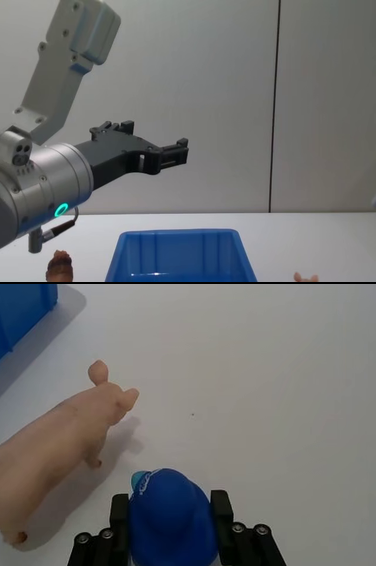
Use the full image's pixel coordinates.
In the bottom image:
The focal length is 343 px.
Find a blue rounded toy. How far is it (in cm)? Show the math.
Pixel: (171, 529)
Endpoints: (130, 524), (212, 520)
Size in the image = sqrt((212 - 130)^2 + (524 - 520)^2) = 82 px
True size ≈ 3.7 cm
Depth = focal length * true size / size in the image = 343 * 3.7 / 82 = 15.5 cm
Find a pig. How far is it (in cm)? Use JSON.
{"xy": [50, 451], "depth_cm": 14.3}
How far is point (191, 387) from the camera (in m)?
0.238
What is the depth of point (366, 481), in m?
0.217
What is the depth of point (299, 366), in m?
0.266
